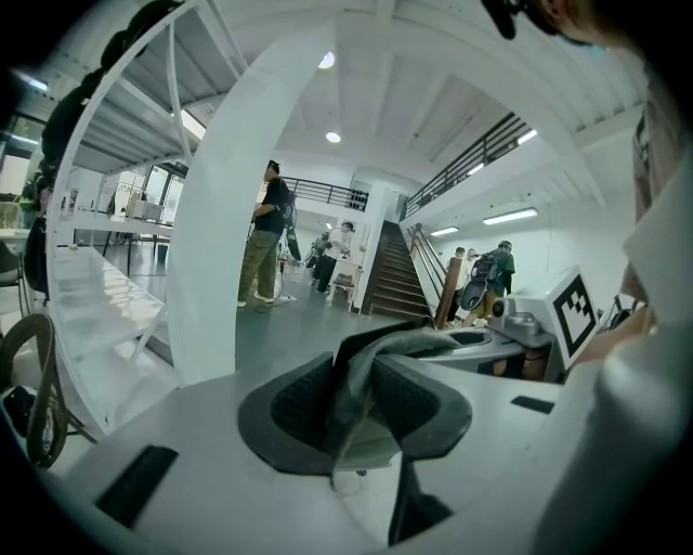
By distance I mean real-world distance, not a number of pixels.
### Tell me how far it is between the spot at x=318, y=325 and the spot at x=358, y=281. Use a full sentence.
As the crow flies, the spot at x=318, y=325 to the spot at x=358, y=281 is 40.2 inches.

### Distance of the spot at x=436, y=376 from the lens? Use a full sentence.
Along the camera's viewing axis, the spot at x=436, y=376 is 2.5 inches out.

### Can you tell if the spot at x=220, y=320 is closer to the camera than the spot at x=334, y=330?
yes

